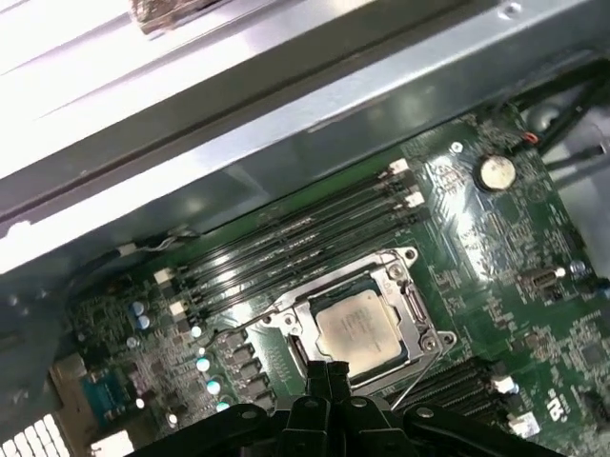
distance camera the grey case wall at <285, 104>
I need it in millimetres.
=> Roughly 80mm.
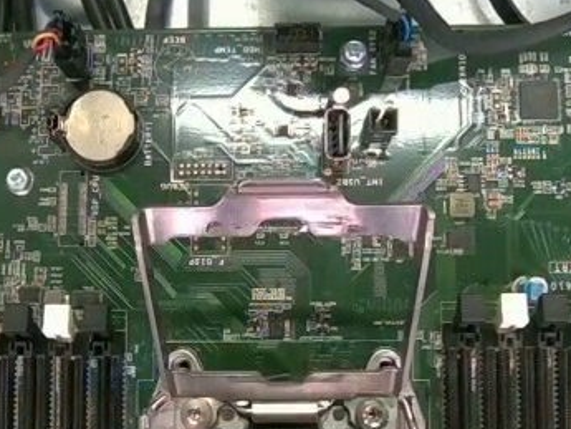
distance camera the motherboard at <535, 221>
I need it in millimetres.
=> Roughly 184mm.
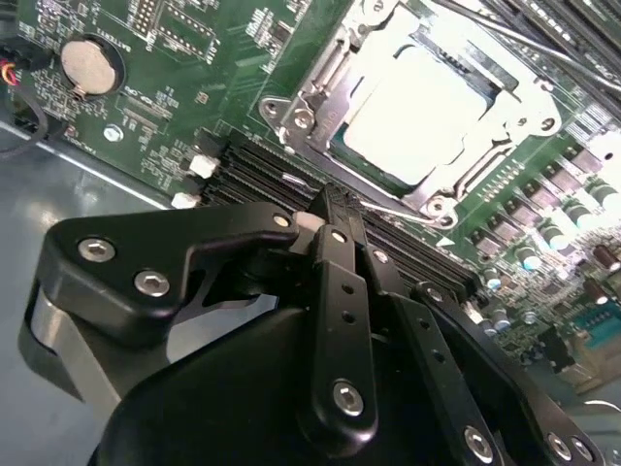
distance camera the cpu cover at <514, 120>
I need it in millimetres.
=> Roughly 146mm.
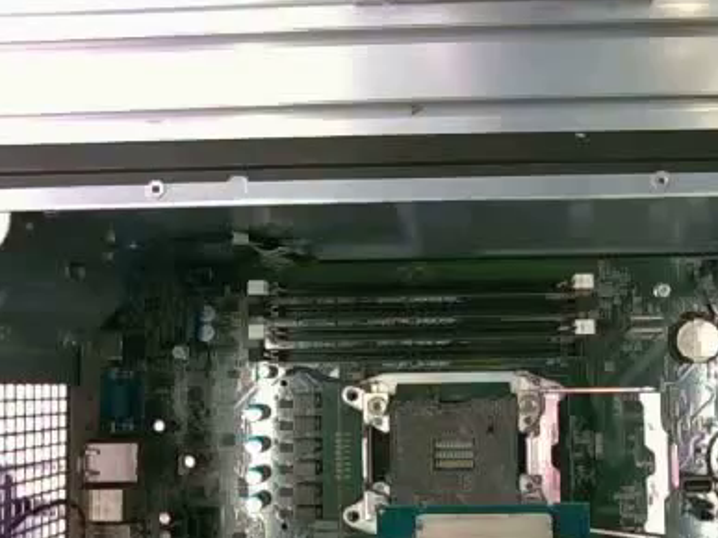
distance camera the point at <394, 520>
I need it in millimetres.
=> Roughly 152mm.
